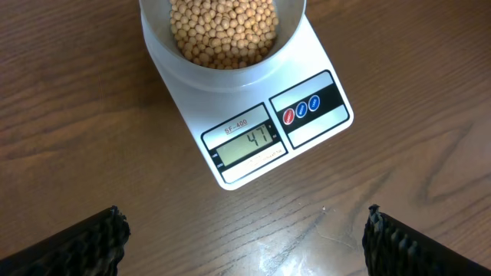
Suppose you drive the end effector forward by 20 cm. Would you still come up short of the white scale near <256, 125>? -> no
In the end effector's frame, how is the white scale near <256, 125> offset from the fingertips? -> right 0.9 cm, down 2.1 cm, forward 14.8 cm
